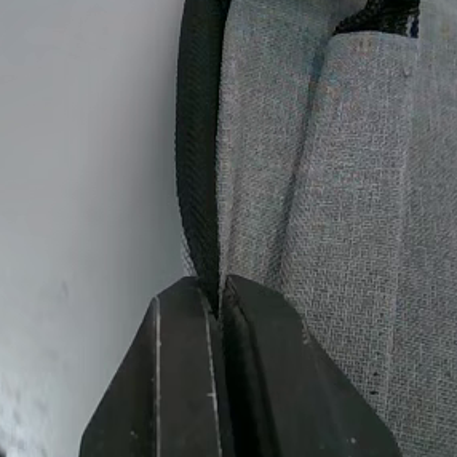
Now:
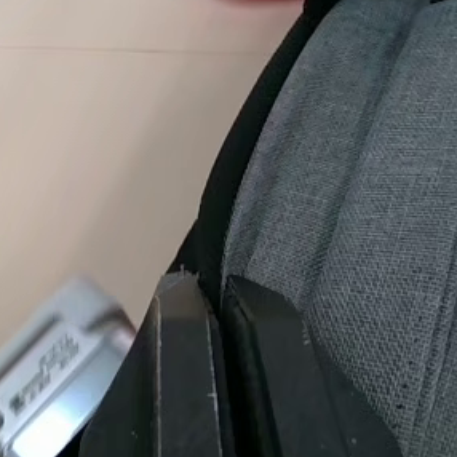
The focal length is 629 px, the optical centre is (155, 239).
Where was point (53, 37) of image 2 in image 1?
out of view
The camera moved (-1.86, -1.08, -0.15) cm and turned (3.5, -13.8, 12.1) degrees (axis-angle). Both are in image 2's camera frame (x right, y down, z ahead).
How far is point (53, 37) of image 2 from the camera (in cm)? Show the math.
In image 1: out of view, so can't triangulate
Depth ≈ 35.9 cm
